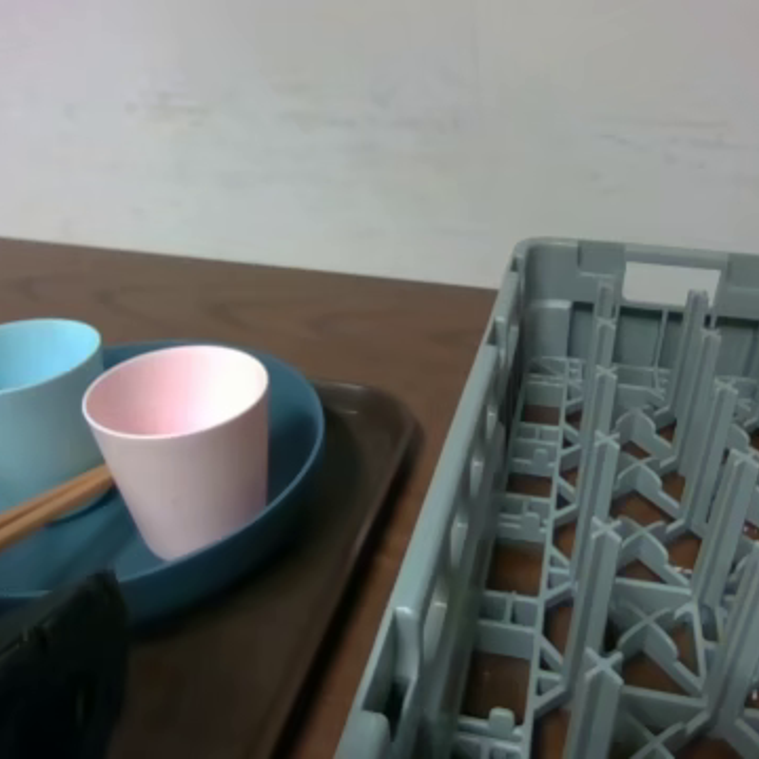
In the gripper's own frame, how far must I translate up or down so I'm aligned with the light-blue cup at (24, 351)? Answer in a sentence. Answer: The gripper's vertical error to the light-blue cup at (24, 351), expressed in its own frame, is 5.8 centimeters down.
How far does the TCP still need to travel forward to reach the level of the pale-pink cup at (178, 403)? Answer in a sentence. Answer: Along the tool axis, the pale-pink cup at (178, 403) sits beyond the tool tip by 21.7 centimeters.
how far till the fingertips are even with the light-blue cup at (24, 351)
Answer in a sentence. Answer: The along-axis distance from the fingertips to the light-blue cup at (24, 351) works out to 24.1 centimeters.
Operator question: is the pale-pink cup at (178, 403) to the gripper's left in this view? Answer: Yes
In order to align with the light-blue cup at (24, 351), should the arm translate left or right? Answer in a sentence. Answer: The lateral correction needed for the light-blue cup at (24, 351) is to the left.
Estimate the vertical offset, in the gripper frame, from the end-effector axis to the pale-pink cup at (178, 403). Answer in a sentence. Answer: The TCP, moving up or down in gripper coordinates to center on the pale-pink cup at (178, 403), needs to go 7.5 centimeters down.
